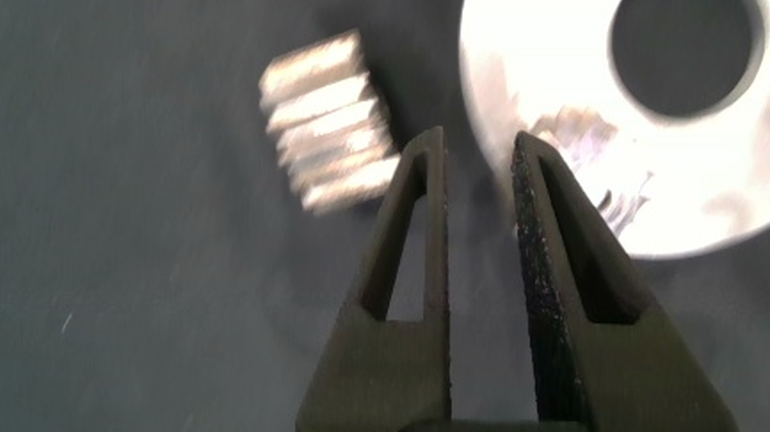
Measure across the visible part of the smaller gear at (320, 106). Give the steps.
True span ≈ 4.7 cm
Edge pixels: (299, 49), (357, 203)
Span in pixels = √((357 - 299)² + (203 - 49)²) = 165 px
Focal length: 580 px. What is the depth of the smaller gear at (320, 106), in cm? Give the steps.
Distance = focal length × true span / span in pixels = 580 × 4.7 / 165 = 16.5 cm
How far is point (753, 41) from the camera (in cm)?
18.2
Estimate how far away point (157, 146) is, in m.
0.18
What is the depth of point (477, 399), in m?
0.21
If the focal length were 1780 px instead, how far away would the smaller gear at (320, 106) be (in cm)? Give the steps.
Distance = focal length × true span / span in pixels = 1780 × 4.7 / 165 = 50.7 cm
